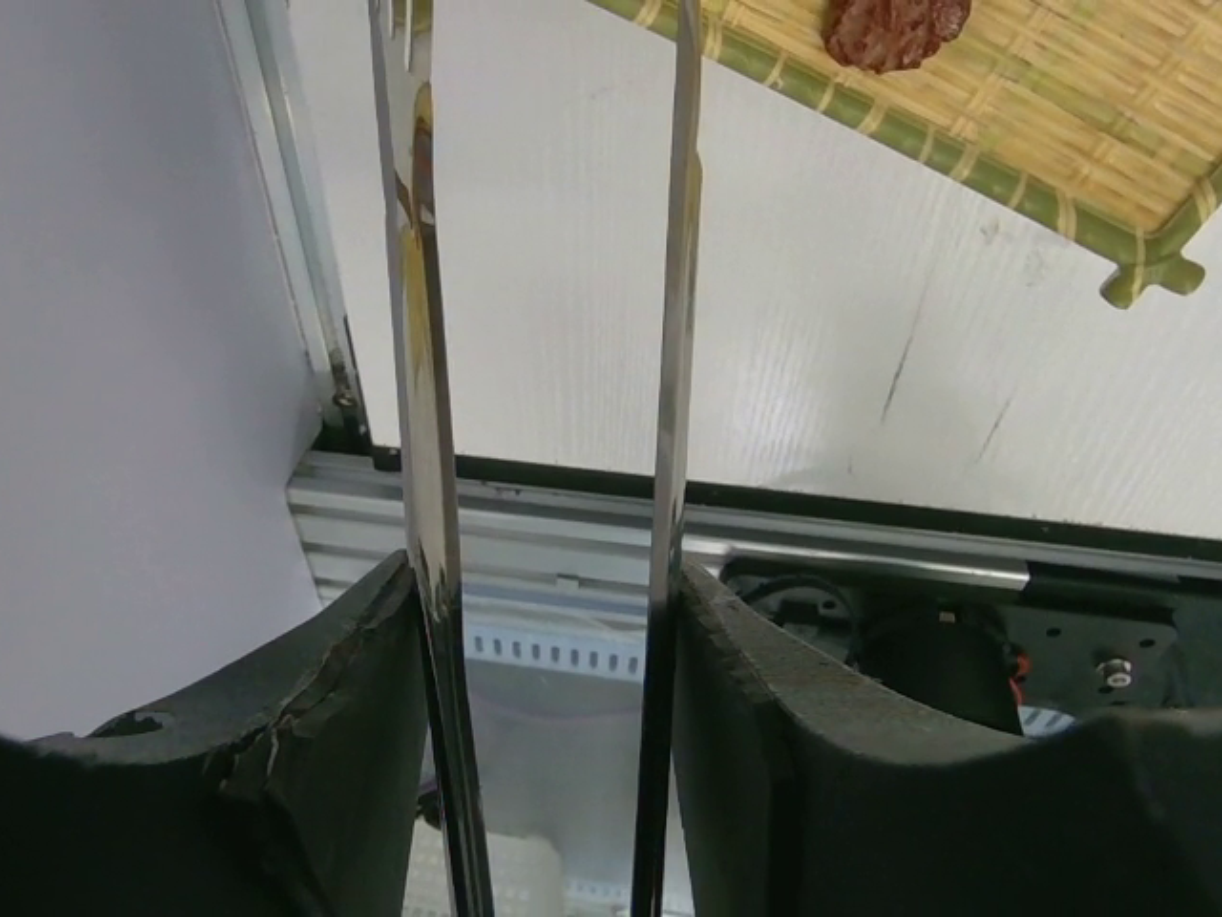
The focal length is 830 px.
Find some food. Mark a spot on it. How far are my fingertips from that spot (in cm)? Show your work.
Where the fingertips would meet: pixel (545, 570), depth: about 14.9 cm
Food: pixel (867, 48), depth: about 20.9 cm
Forward = object depth - fingertip depth = 20.9 - 14.9 = 6.0 cm
Right of the fingertips: about 8.1 cm
Down from the fingertips: about -12.5 cm
Total distance = sqrt(forward^2 + right^2 + down^2) = sqrt(6.0^2 + 8.1^2 + (-12.5)^2) = 16.1 cm
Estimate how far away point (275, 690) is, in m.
0.082
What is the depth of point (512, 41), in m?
0.238
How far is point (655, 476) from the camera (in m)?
0.343
